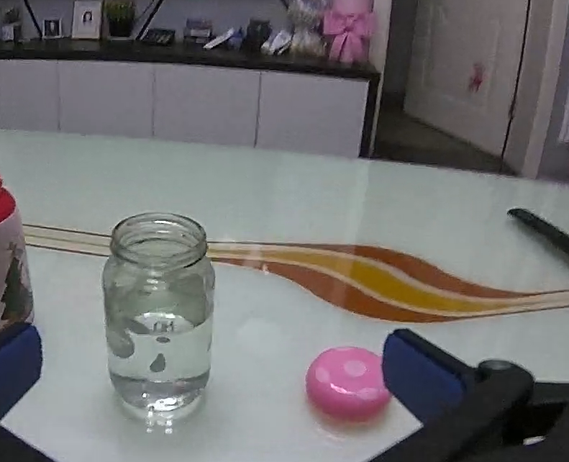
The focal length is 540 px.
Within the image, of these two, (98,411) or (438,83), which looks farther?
(438,83)

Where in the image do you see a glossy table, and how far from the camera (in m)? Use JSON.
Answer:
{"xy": [352, 206], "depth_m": 0.664}

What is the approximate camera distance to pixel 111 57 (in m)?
1.771

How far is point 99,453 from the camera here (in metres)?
0.302

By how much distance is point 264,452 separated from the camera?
323 millimetres

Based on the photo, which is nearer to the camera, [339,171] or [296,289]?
[296,289]

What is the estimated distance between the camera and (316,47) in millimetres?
1907

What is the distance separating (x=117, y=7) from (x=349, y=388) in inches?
78.89

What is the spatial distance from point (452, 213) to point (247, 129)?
1296 millimetres

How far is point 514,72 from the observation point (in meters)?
2.248

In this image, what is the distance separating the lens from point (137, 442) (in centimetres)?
31.6

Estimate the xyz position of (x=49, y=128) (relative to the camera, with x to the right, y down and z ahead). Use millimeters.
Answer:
(-911, -402, 1904)

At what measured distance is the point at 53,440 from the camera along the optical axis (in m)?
0.304

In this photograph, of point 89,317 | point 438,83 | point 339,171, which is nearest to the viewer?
point 89,317

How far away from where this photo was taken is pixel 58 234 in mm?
534

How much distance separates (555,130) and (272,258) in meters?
2.057

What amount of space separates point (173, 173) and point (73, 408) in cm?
42.9

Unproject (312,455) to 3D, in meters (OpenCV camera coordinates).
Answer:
(0.021, 0.146, 0.324)
